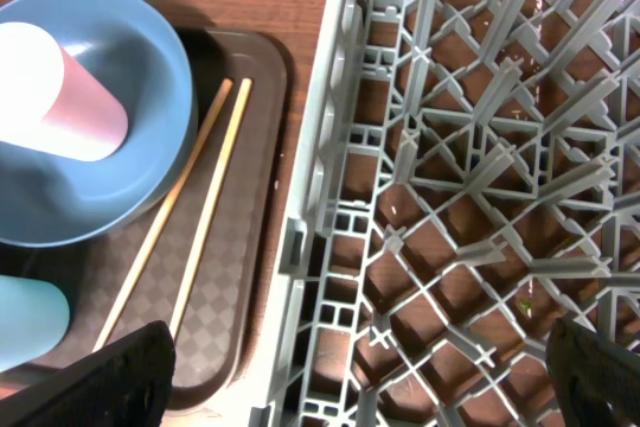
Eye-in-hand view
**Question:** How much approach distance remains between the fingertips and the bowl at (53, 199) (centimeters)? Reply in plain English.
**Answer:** Depth-wise, along the approach, the bowl at (53, 199) lies in front of the fingers by 21.2 cm.

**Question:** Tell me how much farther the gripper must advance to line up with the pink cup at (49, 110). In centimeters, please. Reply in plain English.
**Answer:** For the fingertips to be even with the pink cup at (49, 110), the arm must advance 16.4 cm.

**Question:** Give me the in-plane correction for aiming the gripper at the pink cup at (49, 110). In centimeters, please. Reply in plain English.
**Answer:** Relative to where the gripper currently aims, the pink cup at (49, 110) lies 18.6 cm to the left and 3.0 cm up.

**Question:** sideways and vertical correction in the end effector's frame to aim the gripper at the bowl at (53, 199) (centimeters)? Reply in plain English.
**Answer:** To center the bowl at (53, 199) on the tool axis, the gripper moves 24.4 cm to the left and 4.9 cm down.

